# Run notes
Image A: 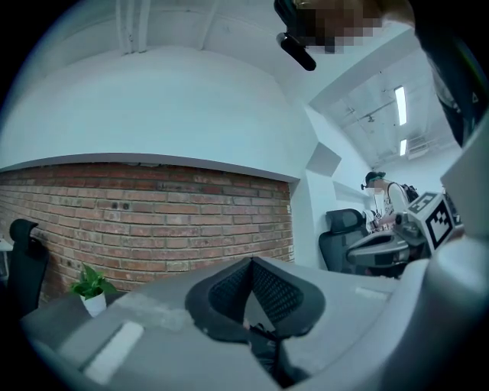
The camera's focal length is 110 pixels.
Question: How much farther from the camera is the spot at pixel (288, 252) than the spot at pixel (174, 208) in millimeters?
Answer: The spot at pixel (288, 252) is 236 millimetres farther back.

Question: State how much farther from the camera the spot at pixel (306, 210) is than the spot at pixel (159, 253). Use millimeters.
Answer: 288 millimetres behind.

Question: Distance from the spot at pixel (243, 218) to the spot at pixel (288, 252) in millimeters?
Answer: It comes to 435 millimetres.

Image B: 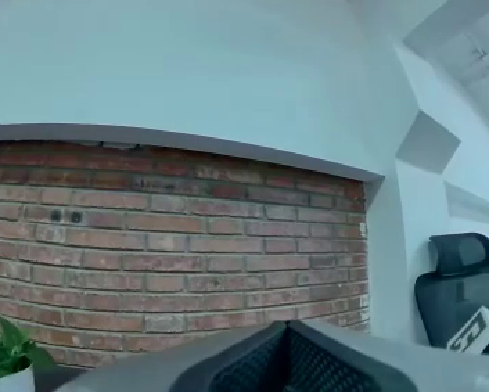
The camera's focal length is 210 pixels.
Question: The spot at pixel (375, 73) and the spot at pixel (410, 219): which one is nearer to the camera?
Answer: The nearer one is the spot at pixel (410, 219).

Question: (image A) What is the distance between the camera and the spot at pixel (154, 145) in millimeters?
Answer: 416 millimetres from the camera.

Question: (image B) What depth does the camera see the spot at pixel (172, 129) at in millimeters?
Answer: I'd estimate 540 millimetres.

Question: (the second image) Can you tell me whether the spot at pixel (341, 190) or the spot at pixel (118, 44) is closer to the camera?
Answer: It's the spot at pixel (118, 44).

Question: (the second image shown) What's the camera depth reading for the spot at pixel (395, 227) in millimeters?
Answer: Roughly 643 millimetres from the viewpoint.

